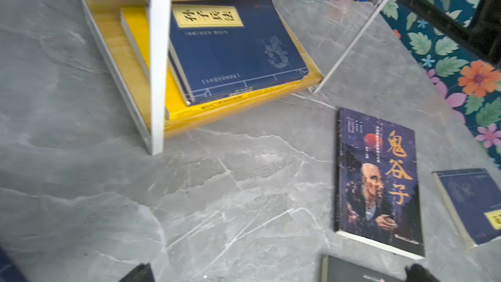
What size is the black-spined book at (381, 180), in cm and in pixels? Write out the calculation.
Actual span: about 21.1 cm
Endpoints: (379, 247), (383, 119)
Span in the image = sqrt((383 - 379)^2 + (247 - 119)^2) = 128 px
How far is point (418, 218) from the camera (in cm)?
40.3
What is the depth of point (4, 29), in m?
0.30
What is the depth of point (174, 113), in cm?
28.3
